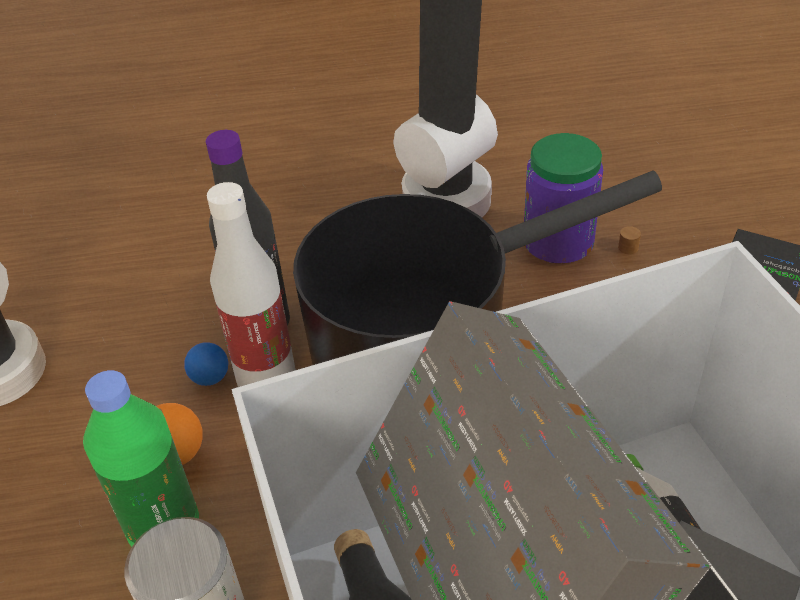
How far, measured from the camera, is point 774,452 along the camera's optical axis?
754 millimetres

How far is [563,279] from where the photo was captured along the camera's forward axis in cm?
102.7

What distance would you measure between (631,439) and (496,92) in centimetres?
60.2

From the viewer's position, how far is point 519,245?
912 millimetres

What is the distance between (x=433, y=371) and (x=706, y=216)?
584 mm

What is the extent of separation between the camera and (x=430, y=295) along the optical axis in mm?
1014

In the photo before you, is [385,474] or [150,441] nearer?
[385,474]

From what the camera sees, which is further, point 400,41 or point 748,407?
point 400,41

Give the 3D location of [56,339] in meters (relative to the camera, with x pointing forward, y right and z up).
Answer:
(1.001, -0.363, -0.042)

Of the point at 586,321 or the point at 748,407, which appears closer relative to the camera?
the point at 586,321

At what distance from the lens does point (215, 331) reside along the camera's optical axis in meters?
0.997

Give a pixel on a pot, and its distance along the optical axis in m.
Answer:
(417,263), 1.020 m

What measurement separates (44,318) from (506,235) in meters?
0.507

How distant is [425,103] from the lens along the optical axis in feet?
3.308

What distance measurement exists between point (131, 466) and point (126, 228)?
1.550ft

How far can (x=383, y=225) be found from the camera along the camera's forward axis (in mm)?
984

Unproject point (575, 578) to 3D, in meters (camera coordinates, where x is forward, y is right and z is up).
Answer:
(0.483, 0.090, -0.142)

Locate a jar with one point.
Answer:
(558,185)

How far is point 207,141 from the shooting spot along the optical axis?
843 mm
